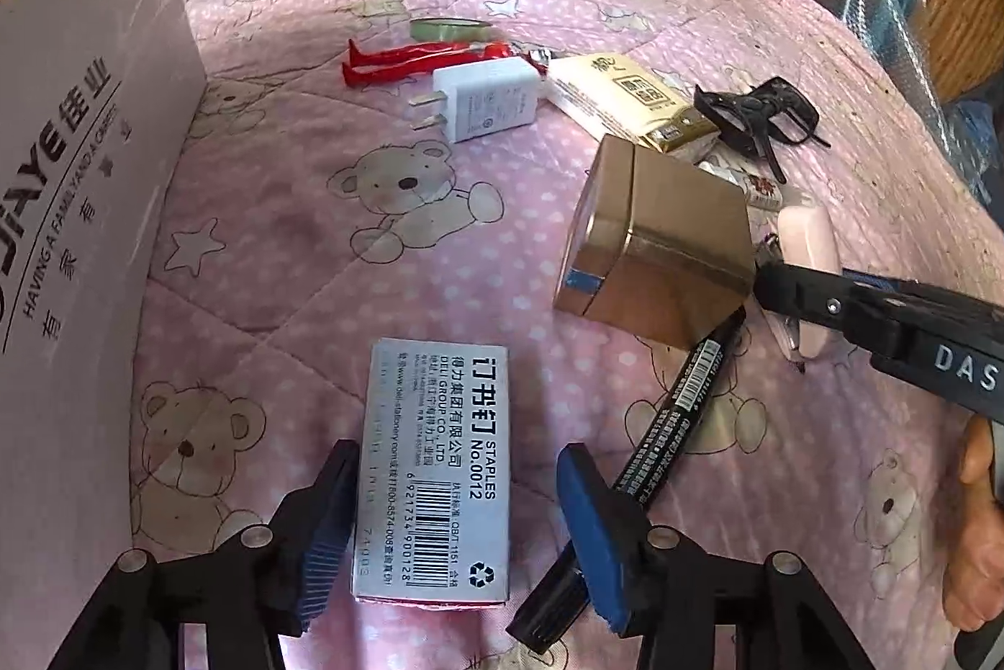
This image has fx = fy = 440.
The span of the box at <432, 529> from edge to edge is 3.7 cm.
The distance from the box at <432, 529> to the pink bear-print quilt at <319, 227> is 11.4 cm.
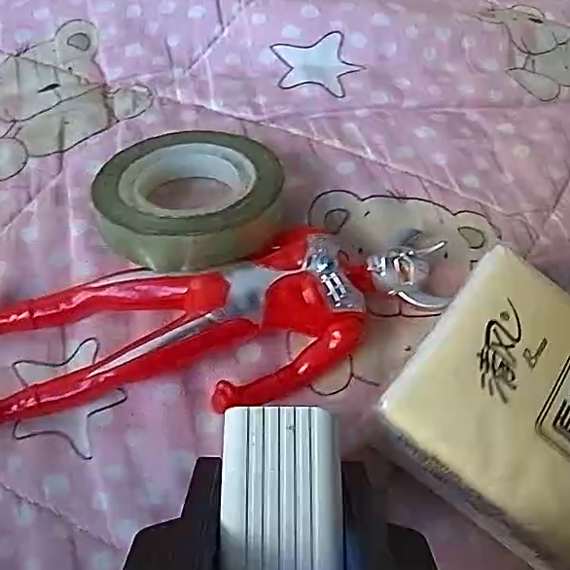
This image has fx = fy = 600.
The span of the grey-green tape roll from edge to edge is 4.6 cm.
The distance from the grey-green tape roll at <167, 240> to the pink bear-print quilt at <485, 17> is 16.1 cm.
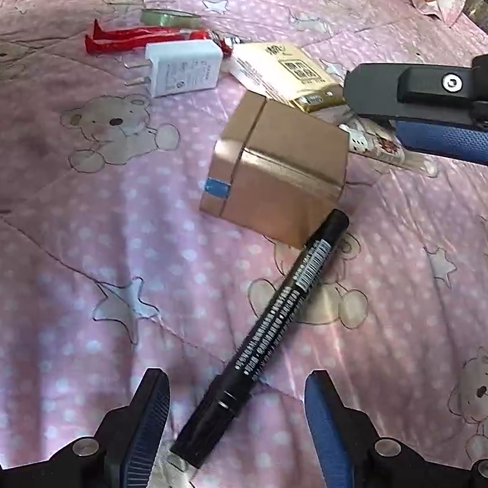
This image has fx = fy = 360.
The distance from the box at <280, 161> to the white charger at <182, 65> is 10.5 cm.
